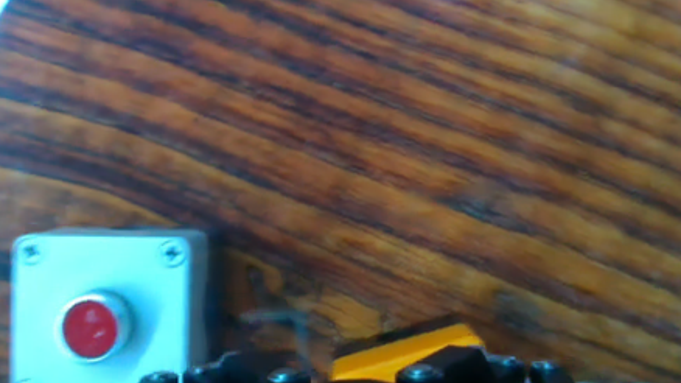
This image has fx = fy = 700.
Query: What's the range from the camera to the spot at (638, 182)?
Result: 0.39 m
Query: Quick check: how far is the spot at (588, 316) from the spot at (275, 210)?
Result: 0.18 m
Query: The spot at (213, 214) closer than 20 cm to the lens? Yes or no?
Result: No
